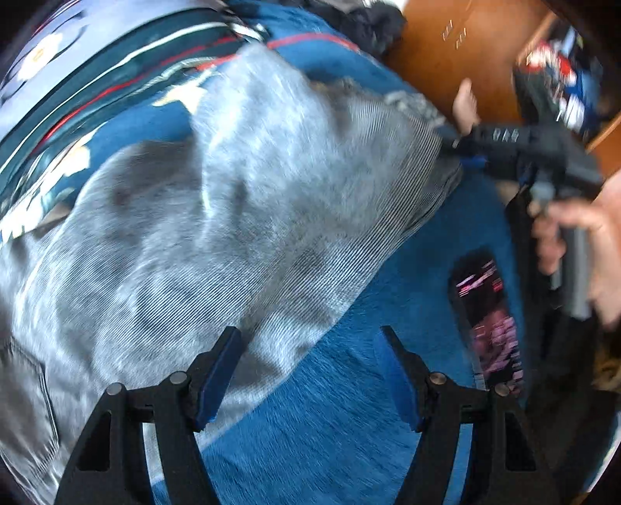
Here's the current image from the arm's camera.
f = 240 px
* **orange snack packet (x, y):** no orange snack packet in this image
